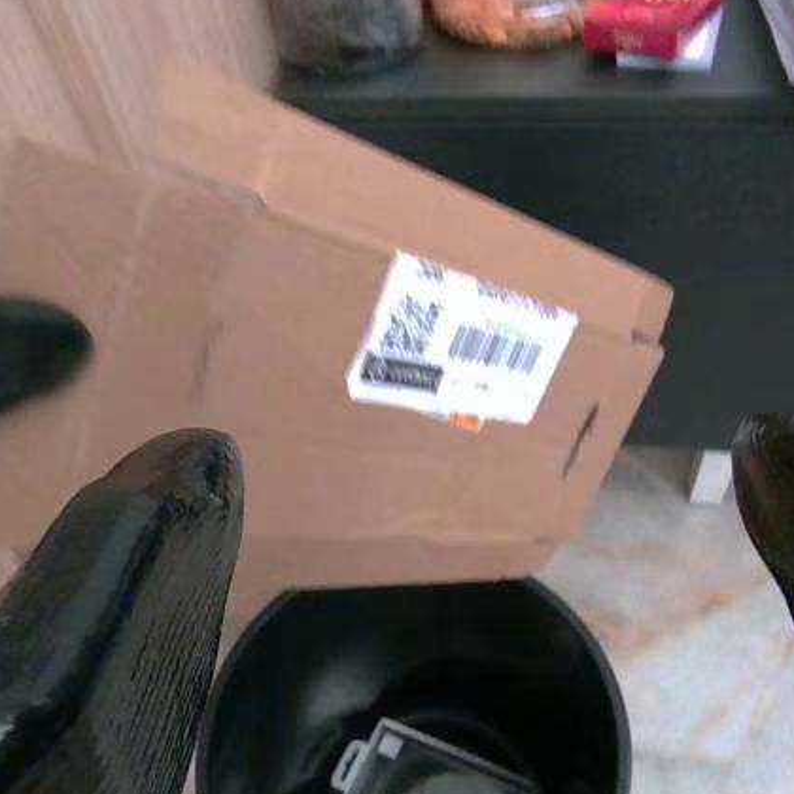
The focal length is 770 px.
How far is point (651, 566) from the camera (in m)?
0.854
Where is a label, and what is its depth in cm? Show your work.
Position in the image: (458, 346)
Edge pixels: (438, 415), (486, 282)
Size in the image = √((486 - 438)² + (415 - 282)²) = 141 px
Actual size ≈ 4.9 cm
Distance = focal length × actual size / size in the image = 770 × 4.9 / 141 = 26.8 cm
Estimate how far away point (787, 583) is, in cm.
9.1
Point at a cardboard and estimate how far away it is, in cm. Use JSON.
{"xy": [222, 267], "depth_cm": 19.2}
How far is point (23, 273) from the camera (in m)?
0.170
